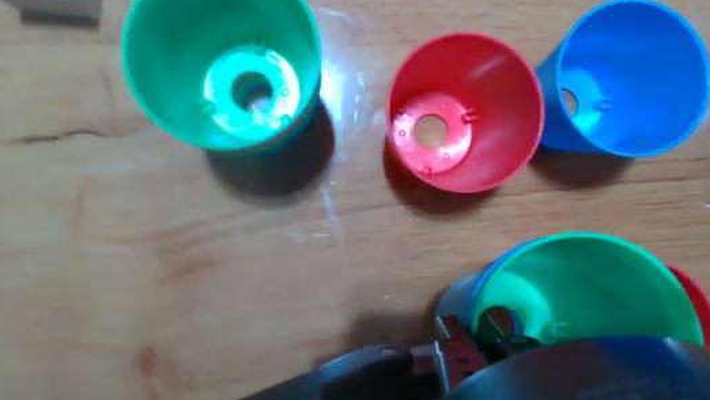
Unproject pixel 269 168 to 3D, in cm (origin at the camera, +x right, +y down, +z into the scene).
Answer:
(-5.2, -2.0, 37.8)

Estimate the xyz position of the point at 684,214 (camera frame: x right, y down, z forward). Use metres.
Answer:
(0.206, 0.009, 0.384)

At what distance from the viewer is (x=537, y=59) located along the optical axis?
14.80 inches

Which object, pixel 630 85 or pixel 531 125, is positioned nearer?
pixel 531 125

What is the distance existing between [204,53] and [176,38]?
3.0 centimetres

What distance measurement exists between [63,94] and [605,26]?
31.7 cm

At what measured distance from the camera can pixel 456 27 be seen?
1.226 ft

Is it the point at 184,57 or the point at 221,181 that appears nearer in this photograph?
the point at 184,57

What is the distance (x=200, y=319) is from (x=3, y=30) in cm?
21.1

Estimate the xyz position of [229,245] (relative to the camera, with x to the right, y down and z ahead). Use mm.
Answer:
(-78, 28, 381)

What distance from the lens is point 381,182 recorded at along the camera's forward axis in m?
0.380

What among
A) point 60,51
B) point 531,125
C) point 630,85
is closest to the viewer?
point 531,125

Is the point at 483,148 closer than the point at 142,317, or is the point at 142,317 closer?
the point at 483,148

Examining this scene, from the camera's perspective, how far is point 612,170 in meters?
0.381

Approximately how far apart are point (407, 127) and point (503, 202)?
0.076 meters

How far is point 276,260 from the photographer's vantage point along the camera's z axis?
0.382 meters

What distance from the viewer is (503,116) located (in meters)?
0.330

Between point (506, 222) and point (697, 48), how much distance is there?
144mm

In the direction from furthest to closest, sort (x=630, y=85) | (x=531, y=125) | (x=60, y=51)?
1. (x=60, y=51)
2. (x=630, y=85)
3. (x=531, y=125)

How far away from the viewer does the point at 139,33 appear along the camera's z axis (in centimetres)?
25.7

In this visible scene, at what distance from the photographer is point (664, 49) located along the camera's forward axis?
1.018 feet

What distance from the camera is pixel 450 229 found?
0.382 metres

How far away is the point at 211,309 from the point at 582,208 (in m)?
0.239
